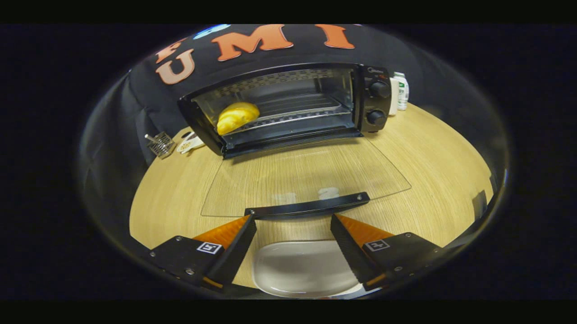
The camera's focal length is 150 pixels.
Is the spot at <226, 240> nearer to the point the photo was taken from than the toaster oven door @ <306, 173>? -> Yes.
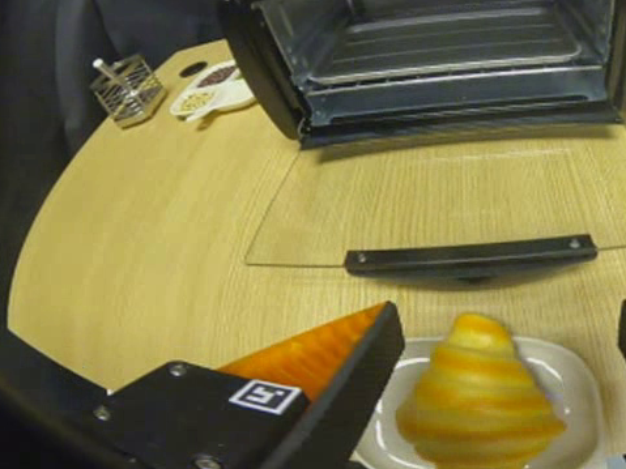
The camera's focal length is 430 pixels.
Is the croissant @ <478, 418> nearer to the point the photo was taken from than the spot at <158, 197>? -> Yes.
